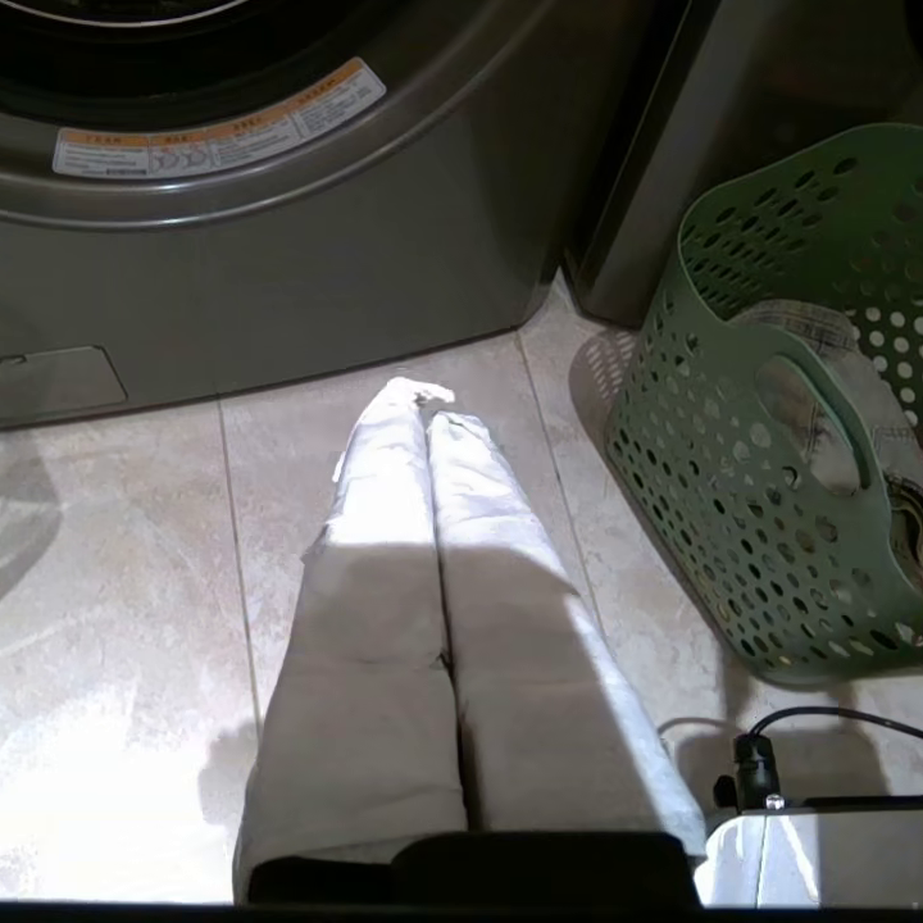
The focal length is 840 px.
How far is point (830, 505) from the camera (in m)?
0.529
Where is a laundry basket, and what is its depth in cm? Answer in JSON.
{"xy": [878, 228], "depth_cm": 69.8}
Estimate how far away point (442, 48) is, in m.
0.560
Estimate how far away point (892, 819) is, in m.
0.497
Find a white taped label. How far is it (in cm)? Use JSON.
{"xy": [109, 155], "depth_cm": 58.2}
